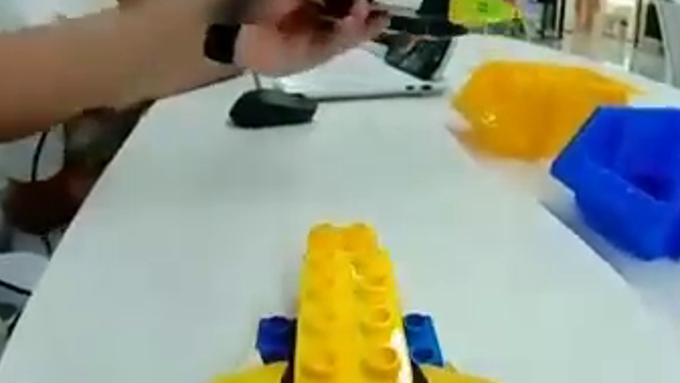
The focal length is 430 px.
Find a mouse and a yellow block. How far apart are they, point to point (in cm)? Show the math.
Mouse: at (264, 108), depth ≈ 45.8 cm
Yellow block: at (353, 375), depth ≈ 10.3 cm
Gap in the image plane ≈ 15.3 cm
Depth gap = 45.8 - 10.3 = 35.5 cm
Straight-line distance = √(gap in the image plane² + depth gap²) = √(15.3² + 35.5²) = 38.7 cm
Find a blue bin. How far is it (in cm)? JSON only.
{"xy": [662, 179], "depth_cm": 32.0}
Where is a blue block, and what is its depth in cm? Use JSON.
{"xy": [419, 331], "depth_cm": 13.5}
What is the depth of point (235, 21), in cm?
28.7
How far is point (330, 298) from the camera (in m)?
0.131
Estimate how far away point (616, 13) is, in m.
4.549
